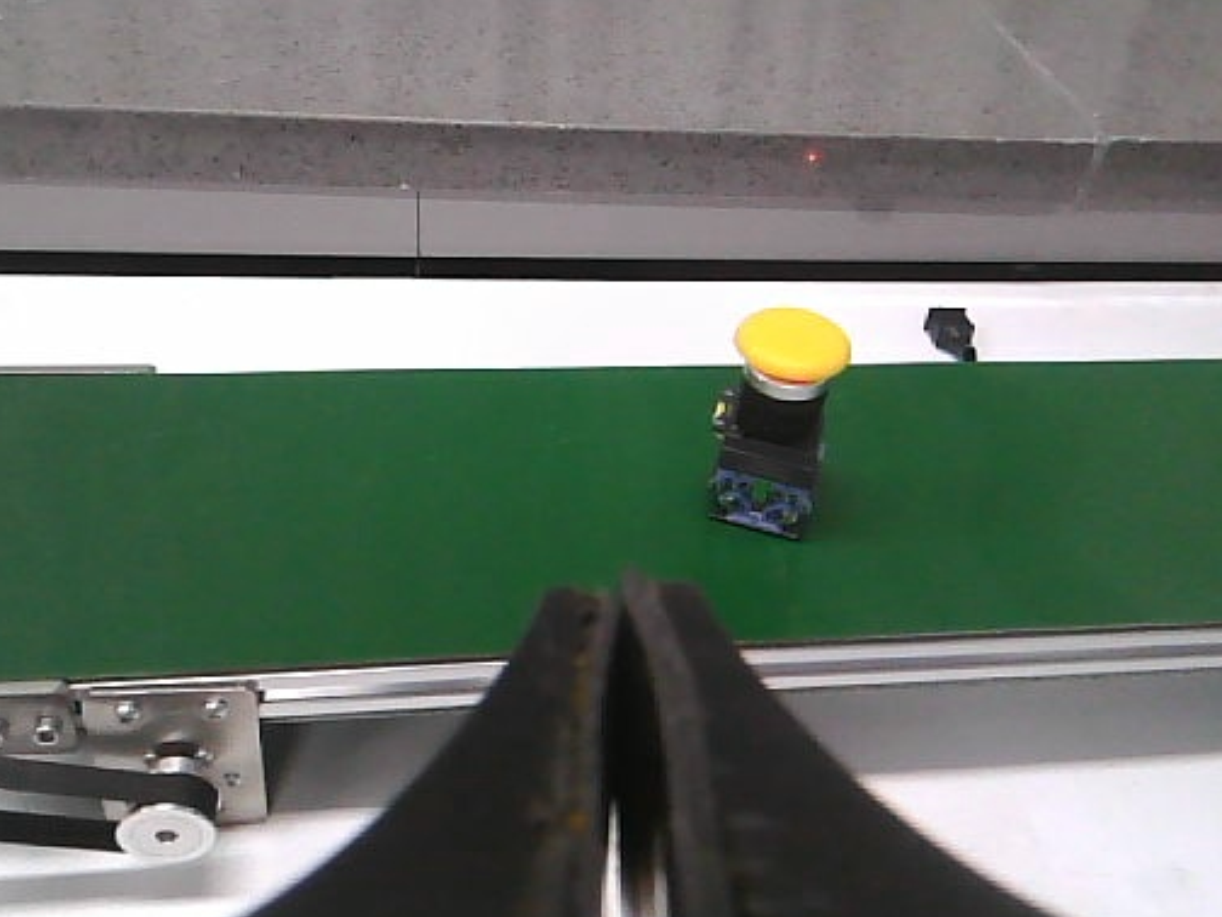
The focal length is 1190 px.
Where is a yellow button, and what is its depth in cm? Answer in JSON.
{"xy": [789, 345], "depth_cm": 38.5}
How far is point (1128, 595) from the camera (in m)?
0.407
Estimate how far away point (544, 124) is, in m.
0.611
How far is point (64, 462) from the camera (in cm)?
42.1
